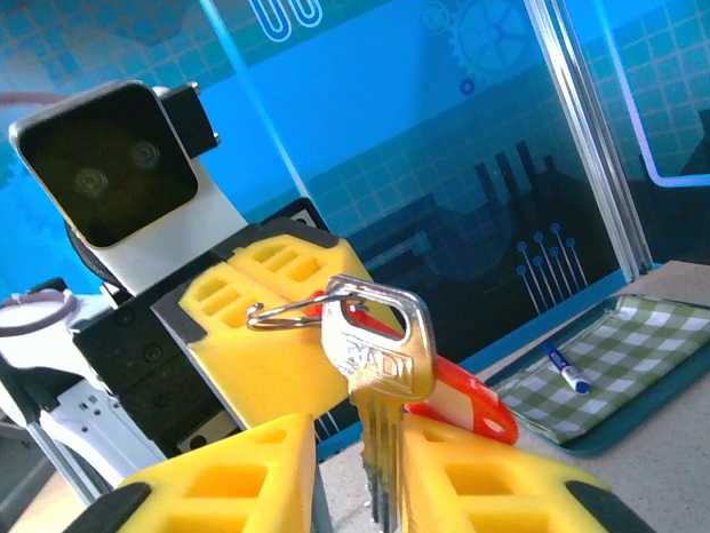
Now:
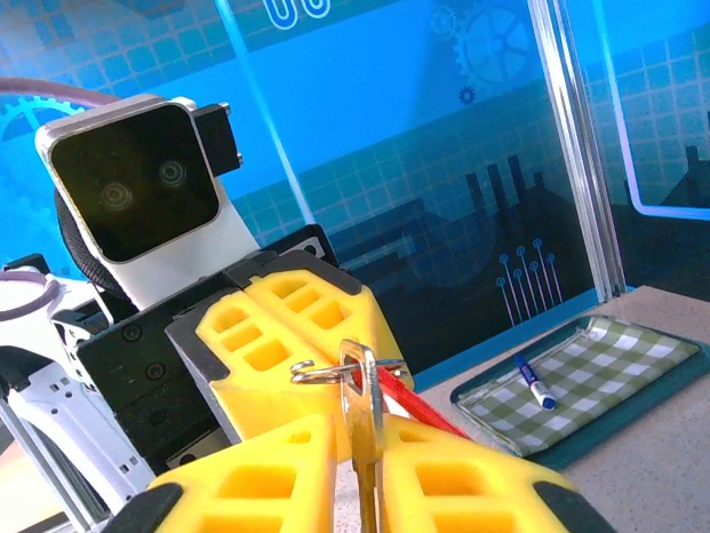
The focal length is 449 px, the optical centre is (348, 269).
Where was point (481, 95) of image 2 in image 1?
[482, 85]
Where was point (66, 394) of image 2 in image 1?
[95, 411]
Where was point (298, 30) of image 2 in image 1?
[293, 41]
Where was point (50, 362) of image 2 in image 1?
[78, 379]
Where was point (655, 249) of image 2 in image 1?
[679, 221]
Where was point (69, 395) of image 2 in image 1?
[97, 412]
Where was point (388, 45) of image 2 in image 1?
[383, 45]
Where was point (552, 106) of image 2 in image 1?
[556, 88]
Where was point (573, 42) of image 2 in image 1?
[570, 21]
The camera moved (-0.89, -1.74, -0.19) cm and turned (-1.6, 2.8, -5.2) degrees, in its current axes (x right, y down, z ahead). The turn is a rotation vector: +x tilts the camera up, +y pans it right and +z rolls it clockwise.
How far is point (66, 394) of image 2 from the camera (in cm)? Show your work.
Match in image 1: (95, 411)
Lens distortion: small
Without the rotation = (95, 411) rotated by (1.6, -2.8, 5.2) degrees = (56, 376)
Parallax in y = 376 - 394 = -18 px
Pixels from centre = 376 - 269 = 107 px
Depth = (focal length * move down - pixels from centre * move ahead) / parallax = (449 * (-1.74) - 107 * (-0.19)) / (-18) = (-781.26 - (-20.33)) / (-18) = -760.93 / (-18) = 42.3 cm
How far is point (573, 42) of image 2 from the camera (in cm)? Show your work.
Match in image 1: (570, 21)
Lens distortion: small
Without the rotation = (570, 21) rotated by (1.6, -2.8, 5.2) degrees = (568, 31)
Parallax in y = 31 - 42 = -11 px
Pixels from centre = 31 - 269 = -238 px
Depth = (focal length * move down - pixels from centre * move ahead) / parallax = (449 * (-1.74) - (-238) * (-0.19)) / (-11) = (-781.26 - 45.22) / (-11) = -826.48 / (-11) = 75.1 cm
